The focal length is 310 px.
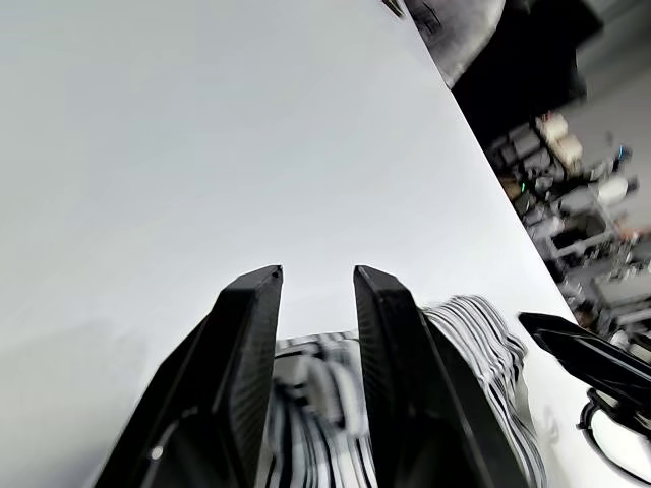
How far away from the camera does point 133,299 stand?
0.110 metres

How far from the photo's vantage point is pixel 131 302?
0.109 metres

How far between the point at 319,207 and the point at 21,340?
0.499 ft

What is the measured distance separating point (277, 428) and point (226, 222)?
0.093 m

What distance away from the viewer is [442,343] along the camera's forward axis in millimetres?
64

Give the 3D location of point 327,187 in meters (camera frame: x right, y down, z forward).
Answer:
(0.000, -0.051, 0.214)

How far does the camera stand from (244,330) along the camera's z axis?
0.211 feet

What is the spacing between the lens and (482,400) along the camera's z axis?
59 mm

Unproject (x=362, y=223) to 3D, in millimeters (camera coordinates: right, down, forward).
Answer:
(26, -28, 230)

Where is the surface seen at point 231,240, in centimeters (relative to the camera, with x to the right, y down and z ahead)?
(-4.6, -1.0, 14.6)

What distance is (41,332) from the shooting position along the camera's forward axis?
0.298 feet

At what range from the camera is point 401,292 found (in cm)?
7.3

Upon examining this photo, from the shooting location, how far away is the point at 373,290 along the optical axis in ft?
0.247

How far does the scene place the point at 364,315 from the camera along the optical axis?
0.081 m
